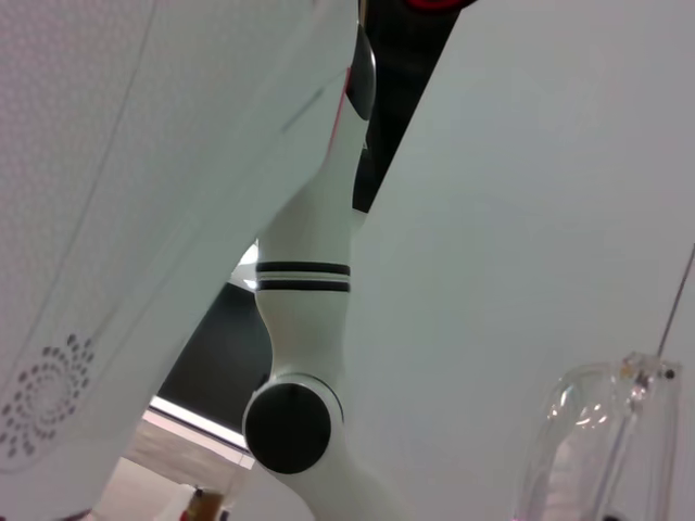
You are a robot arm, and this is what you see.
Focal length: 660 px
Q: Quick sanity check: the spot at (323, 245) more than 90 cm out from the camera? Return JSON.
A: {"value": false}
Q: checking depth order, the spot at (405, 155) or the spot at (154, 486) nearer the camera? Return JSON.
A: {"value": "spot at (405, 155)"}
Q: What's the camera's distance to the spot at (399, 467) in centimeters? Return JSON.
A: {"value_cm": 74.2}
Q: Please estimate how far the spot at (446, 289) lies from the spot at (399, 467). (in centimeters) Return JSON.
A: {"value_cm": 21.6}
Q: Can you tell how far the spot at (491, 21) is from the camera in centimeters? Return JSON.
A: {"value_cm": 93.5}
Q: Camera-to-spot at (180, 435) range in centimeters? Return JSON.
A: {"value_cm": 421.5}
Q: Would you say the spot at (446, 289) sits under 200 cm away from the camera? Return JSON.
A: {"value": true}
